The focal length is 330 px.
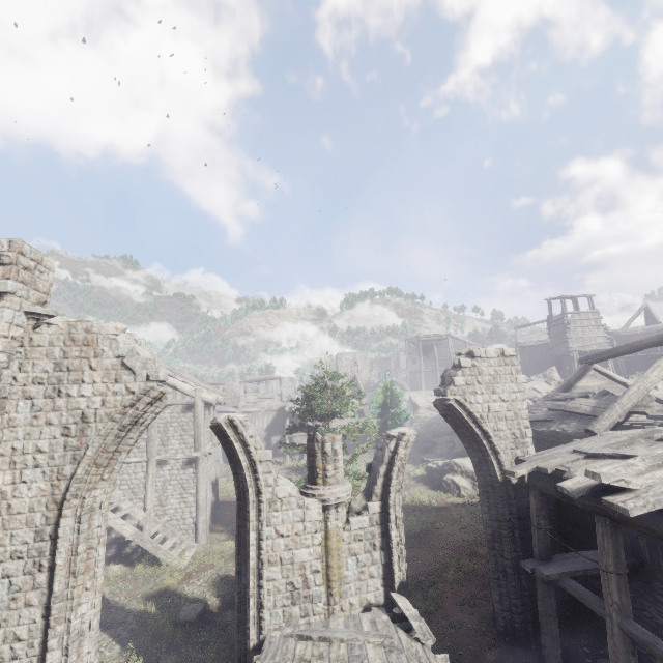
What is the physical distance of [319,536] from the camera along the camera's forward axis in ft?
27.3

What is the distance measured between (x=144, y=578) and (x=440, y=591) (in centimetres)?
1239

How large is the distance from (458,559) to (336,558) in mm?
8430

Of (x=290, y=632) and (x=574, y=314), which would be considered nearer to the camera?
(x=290, y=632)

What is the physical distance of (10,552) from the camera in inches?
272

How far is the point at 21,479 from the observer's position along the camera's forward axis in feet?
23.6

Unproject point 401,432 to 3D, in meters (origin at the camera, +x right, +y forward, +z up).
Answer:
(2.03, 9.62, -2.93)

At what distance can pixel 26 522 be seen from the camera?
7059 mm

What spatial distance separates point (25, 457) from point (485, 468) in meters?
12.1

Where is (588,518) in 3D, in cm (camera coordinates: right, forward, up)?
(782, 1007, -568)

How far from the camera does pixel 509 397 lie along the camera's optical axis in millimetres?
11148

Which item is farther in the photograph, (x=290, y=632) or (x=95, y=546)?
(x=95, y=546)

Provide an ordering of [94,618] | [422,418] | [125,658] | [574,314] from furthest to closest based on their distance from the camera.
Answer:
[422,418]
[574,314]
[125,658]
[94,618]

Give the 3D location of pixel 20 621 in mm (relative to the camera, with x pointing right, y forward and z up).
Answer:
(-6313, 6723, -5872)

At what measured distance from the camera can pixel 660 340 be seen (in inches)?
468

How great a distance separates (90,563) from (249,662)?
413cm

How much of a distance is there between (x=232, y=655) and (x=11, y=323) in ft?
35.3

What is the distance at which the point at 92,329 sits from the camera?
26.5ft

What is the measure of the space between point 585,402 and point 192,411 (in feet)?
60.3

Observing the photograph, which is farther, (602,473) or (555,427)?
(555,427)

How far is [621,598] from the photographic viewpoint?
6645 mm

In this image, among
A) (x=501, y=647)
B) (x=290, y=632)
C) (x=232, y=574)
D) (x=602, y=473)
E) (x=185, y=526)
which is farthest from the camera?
(x=185, y=526)

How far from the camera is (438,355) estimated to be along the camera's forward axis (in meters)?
54.4
